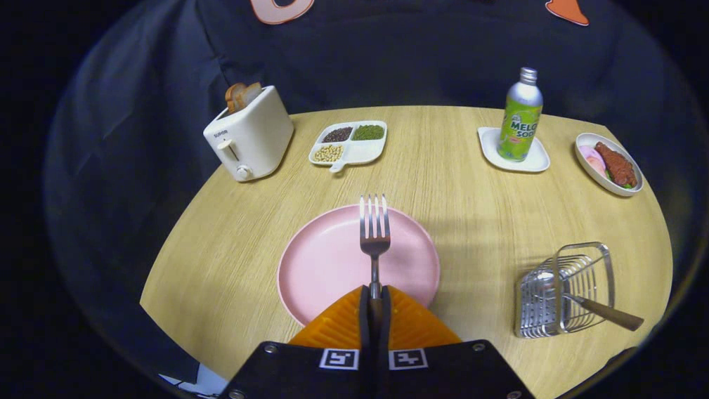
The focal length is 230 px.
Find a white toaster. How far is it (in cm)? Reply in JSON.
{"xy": [249, 134], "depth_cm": 36.5}
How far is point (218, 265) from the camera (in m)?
0.30
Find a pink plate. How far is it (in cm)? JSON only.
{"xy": [322, 263], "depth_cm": 27.8}
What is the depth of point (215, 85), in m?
0.66
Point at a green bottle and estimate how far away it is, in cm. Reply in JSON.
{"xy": [521, 116], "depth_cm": 28.1}
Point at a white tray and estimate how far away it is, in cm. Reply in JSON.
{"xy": [350, 142], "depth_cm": 45.4}
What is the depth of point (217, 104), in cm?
71.2
